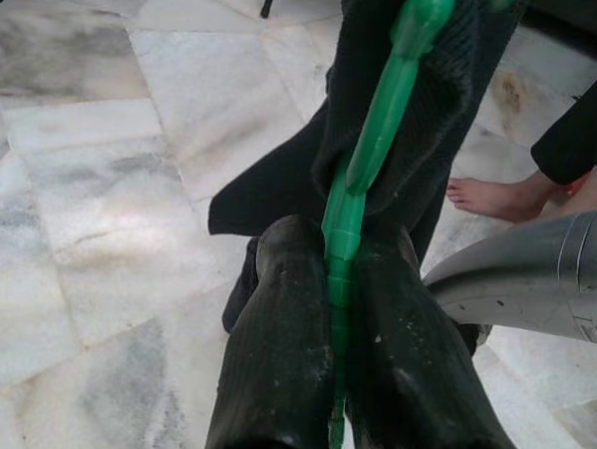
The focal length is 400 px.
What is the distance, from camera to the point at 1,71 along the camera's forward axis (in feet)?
2.959

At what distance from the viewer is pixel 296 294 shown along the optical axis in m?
0.063

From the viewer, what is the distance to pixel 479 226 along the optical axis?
38.05 inches

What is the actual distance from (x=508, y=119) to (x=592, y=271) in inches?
41.30

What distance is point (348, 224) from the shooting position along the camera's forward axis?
0.078 metres

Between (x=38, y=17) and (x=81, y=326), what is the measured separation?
2.590 feet

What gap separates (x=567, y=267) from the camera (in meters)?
0.277

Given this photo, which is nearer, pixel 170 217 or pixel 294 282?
pixel 294 282

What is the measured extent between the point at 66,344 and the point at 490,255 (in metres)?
0.686

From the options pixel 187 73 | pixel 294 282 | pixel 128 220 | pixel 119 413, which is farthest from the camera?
pixel 187 73

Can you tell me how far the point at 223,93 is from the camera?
0.965 m

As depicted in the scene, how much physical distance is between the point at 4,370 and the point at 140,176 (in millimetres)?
419

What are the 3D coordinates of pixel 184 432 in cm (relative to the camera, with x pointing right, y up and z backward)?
(-18.6, -34.1, -65.4)

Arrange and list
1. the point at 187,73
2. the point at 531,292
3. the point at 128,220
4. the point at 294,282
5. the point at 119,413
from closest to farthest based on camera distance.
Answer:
1. the point at 294,282
2. the point at 531,292
3. the point at 119,413
4. the point at 128,220
5. the point at 187,73

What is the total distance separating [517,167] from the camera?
1.085 m

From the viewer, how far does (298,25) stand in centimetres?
109.5

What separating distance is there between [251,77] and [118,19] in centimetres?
37.8

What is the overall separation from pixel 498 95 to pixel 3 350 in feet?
4.475

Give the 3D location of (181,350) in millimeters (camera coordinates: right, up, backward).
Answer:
(-206, -224, -709)

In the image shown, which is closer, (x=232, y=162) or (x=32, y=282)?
(x=32, y=282)

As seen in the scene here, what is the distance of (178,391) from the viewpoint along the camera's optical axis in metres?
0.679

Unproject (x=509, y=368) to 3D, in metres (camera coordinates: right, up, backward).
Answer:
(0.438, -0.298, -0.822)

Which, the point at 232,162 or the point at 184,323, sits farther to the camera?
the point at 232,162
